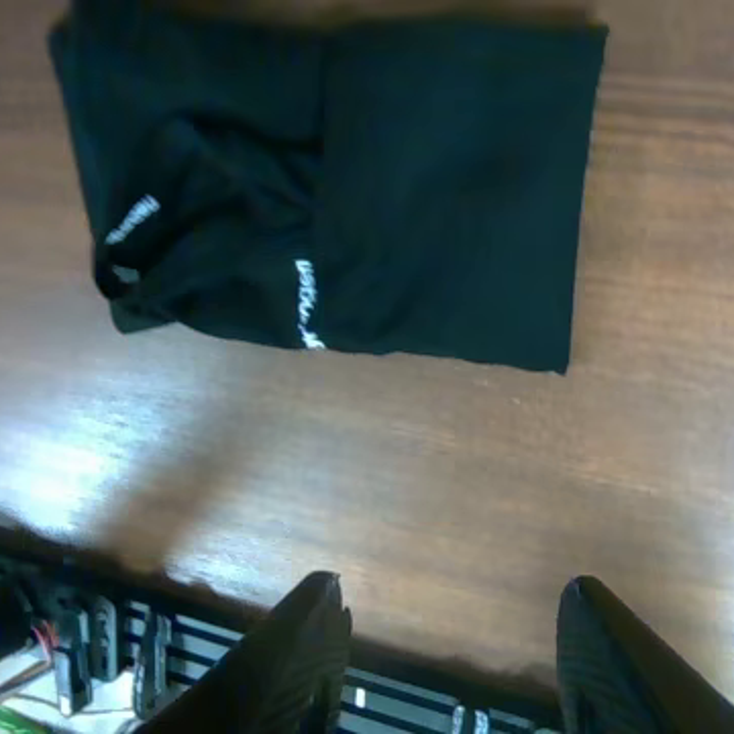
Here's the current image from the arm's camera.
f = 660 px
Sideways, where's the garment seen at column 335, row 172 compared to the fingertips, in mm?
left by 61 millimetres

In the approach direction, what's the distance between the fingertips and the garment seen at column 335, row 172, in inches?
11.0 inches

